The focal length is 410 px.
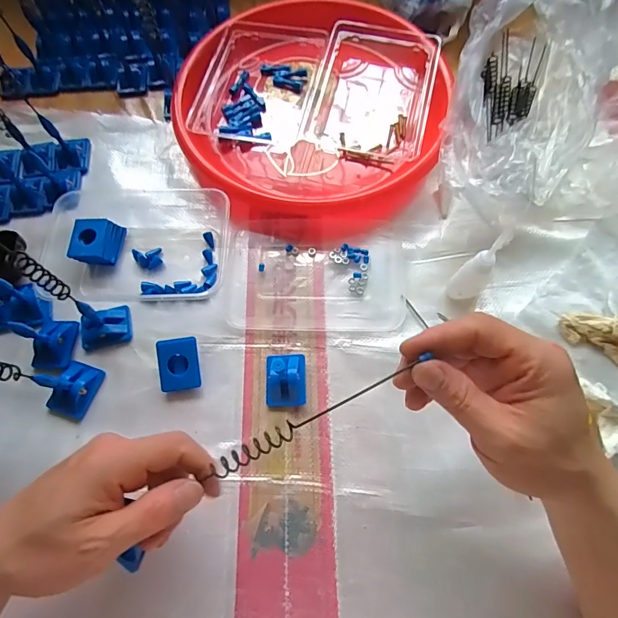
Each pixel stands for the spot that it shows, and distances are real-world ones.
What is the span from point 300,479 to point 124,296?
23.6cm

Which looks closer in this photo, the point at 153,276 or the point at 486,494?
the point at 486,494

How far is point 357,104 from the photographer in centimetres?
52.0

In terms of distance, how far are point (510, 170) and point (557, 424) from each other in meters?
0.255

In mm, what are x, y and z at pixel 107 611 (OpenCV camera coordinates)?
(-143, 215, 290)

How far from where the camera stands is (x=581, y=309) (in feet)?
1.228

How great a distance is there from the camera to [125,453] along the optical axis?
234mm

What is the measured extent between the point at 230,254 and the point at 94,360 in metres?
0.160

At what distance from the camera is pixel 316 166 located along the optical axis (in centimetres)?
44.3

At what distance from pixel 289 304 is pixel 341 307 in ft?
0.163

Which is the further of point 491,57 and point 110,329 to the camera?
point 491,57

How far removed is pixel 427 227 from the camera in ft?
1.361

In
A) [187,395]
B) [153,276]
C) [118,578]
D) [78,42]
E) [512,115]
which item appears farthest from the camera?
[78,42]

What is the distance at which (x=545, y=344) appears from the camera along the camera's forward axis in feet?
0.710

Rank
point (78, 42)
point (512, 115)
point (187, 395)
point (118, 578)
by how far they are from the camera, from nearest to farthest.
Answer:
point (118, 578)
point (187, 395)
point (512, 115)
point (78, 42)

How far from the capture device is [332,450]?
1.098ft

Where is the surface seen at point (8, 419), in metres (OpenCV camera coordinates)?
(-0.258, 0.096, 0.351)

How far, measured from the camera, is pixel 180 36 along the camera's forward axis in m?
0.510

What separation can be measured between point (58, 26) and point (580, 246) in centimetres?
66.2

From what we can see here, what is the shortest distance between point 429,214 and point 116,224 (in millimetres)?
319

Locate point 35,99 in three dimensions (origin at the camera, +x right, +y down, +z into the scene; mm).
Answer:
(-332, -254, 495)

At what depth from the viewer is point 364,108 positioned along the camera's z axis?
0.517 metres

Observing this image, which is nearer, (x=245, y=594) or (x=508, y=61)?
(x=245, y=594)
